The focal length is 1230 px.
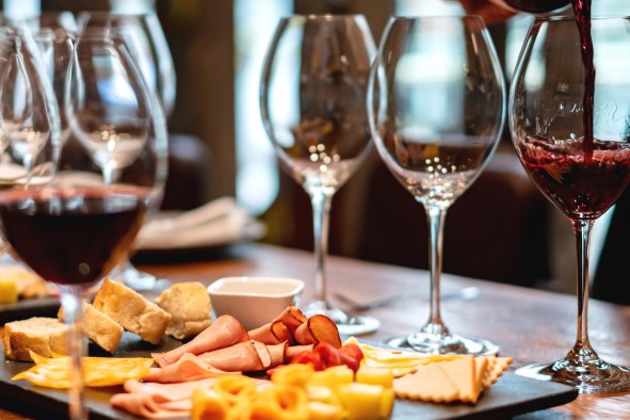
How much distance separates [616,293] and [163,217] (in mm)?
717

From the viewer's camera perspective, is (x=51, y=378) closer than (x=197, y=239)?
Yes

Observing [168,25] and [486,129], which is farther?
[168,25]

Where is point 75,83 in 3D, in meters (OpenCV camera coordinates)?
(-0.15, -0.08, 0.75)

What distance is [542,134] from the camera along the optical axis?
1.07 meters

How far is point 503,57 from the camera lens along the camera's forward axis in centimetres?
298

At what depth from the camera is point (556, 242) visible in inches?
117

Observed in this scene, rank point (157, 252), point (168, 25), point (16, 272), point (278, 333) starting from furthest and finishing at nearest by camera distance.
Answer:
point (168, 25)
point (157, 252)
point (16, 272)
point (278, 333)

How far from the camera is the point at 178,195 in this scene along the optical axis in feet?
8.78

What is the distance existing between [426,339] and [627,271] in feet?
2.41

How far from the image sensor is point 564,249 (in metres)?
2.97

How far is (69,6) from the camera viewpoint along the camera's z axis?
5.05m

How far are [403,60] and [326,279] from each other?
48cm

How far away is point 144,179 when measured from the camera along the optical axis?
76 centimetres

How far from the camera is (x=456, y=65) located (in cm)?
118

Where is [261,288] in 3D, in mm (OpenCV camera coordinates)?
(-50, 74, 1156)

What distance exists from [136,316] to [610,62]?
1.51 feet

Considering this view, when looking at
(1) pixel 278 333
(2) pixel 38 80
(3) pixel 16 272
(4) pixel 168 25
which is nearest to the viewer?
(2) pixel 38 80

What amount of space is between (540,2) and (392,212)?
92 cm

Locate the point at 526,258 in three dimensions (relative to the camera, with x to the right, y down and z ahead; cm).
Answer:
(33, 8, 193)

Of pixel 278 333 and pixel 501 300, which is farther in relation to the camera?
pixel 501 300

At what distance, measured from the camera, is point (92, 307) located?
1035 millimetres

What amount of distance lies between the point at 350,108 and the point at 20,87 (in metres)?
0.58
